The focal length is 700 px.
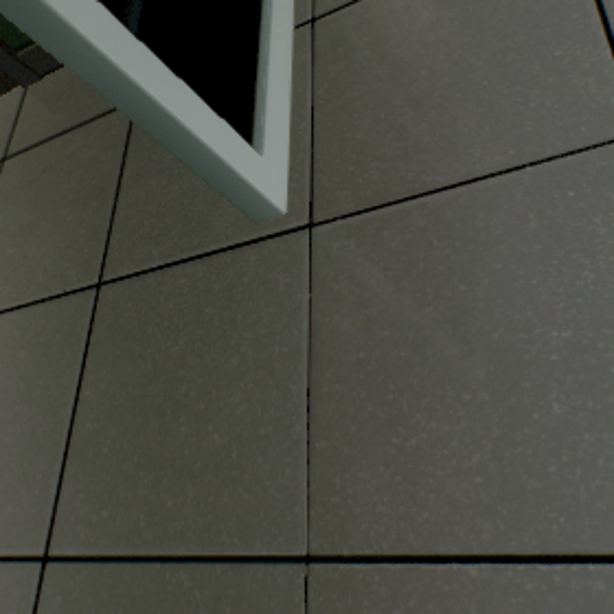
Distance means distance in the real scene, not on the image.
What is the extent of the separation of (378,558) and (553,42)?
78 cm

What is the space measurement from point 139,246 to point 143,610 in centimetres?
64

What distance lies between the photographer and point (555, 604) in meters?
0.83

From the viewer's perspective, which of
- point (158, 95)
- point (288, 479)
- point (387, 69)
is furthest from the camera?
point (387, 69)

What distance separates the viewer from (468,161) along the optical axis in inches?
42.4

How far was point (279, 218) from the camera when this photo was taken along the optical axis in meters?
1.23

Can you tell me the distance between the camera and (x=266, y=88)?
1.26m

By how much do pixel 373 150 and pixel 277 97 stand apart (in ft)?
0.78

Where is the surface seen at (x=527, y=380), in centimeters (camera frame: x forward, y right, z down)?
(92, 26, 8)

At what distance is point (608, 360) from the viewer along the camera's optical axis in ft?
2.90

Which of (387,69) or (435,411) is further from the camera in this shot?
(387,69)

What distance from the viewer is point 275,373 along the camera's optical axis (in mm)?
1114

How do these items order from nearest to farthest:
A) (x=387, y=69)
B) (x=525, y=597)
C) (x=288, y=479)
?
(x=525, y=597)
(x=288, y=479)
(x=387, y=69)

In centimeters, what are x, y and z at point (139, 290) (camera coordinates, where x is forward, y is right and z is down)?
(135, -33, -4)

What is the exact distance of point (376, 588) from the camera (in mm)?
927

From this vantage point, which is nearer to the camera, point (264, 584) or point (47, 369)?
point (264, 584)

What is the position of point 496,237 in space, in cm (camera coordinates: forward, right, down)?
(101, 26, -10)

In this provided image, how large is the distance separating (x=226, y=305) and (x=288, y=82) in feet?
1.54

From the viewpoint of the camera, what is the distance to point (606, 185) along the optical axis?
0.96 metres

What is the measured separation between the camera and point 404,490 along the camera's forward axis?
3.12 feet

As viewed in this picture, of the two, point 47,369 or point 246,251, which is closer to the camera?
point 246,251

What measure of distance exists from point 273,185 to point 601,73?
53cm

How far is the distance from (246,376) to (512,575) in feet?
1.50
